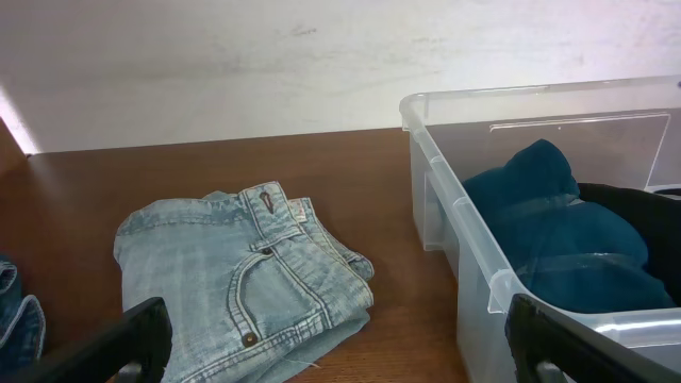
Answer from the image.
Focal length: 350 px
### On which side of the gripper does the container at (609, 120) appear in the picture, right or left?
Right

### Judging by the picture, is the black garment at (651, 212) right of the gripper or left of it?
Right

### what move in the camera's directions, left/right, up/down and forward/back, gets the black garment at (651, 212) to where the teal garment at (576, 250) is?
9.0 centimeters to the left, 2.6 centimeters down and 3.8 centimeters back

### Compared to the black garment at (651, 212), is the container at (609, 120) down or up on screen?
Up

